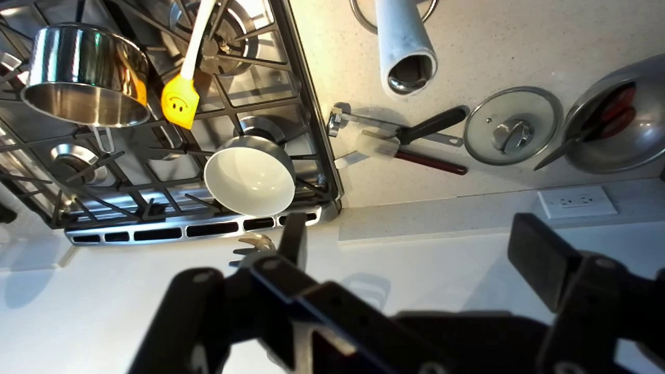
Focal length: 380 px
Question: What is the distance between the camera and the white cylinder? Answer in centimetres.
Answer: 37.0

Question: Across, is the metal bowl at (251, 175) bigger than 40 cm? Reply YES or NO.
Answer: NO

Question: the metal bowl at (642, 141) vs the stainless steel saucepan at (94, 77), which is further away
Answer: metal bowl

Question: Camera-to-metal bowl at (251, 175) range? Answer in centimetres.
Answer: 78.9

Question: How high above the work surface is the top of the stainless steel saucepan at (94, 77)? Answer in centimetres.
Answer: 17.0

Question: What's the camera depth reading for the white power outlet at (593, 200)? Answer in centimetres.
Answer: 77.8

